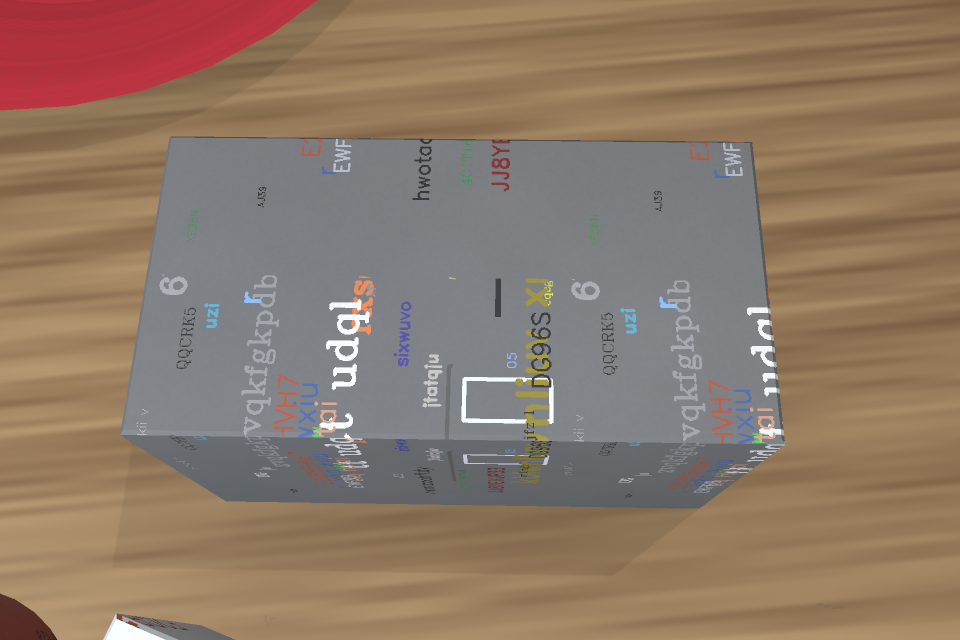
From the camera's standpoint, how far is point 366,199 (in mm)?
180

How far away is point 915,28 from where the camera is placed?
0.28 meters

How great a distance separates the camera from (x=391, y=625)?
22.0 cm

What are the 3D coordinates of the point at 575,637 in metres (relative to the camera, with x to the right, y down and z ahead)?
(0.023, 0.078, 0.218)

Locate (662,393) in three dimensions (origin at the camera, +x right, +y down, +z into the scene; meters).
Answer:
(0.034, 0.014, 0.165)

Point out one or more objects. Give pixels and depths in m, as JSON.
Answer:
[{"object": "box", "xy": [457, 322], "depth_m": 0.170}]

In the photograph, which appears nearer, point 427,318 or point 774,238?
point 427,318

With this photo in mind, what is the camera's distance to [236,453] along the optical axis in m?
0.18

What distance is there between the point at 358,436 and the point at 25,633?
10.1 centimetres

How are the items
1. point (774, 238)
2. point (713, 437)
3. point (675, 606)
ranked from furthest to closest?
point (774, 238) → point (675, 606) → point (713, 437)

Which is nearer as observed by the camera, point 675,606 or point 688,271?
point 688,271

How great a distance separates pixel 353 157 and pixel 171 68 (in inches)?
4.17

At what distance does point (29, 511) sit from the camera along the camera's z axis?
230mm

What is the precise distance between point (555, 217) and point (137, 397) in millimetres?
87

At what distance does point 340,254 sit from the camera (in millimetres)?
176

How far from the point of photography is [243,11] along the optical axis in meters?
0.27

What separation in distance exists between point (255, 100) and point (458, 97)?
2.47 inches

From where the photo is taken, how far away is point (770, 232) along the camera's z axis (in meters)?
0.26
